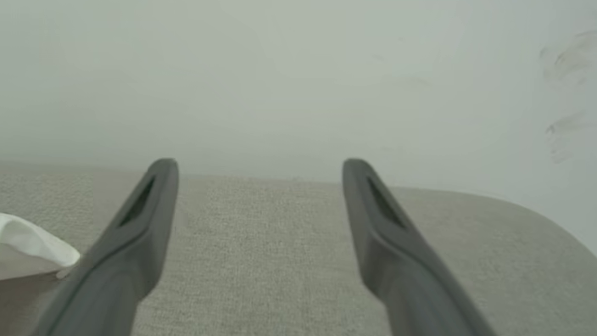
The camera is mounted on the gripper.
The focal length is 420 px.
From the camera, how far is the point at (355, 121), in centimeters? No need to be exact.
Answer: Depth: 57 centimeters.
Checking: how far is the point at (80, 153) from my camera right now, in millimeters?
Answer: Close to 575 millimeters.
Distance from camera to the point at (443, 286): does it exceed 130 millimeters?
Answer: no
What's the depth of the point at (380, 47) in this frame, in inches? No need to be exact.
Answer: Approximately 21 inches.
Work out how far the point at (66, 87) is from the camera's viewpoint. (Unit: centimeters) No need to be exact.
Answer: The camera is 53 centimeters from the point at (66, 87).
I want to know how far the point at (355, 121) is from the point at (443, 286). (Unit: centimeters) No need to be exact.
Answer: 51 centimeters or so.
